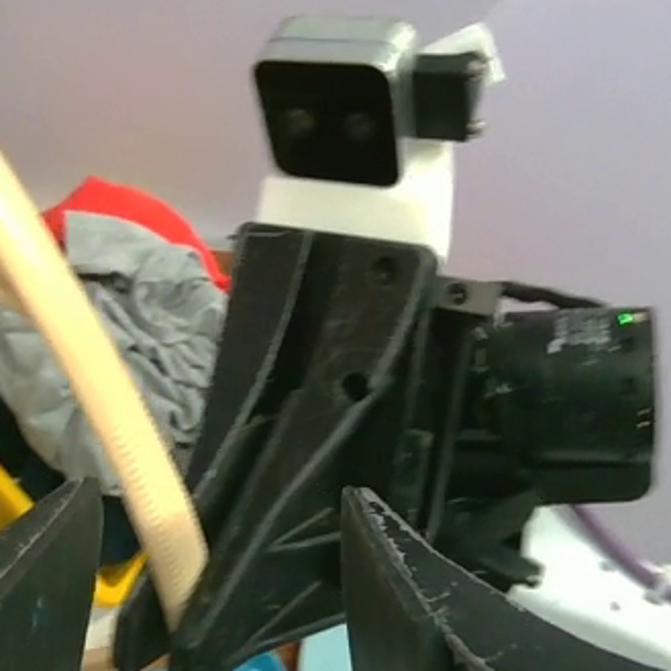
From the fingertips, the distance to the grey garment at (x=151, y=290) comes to 16.9 inches.
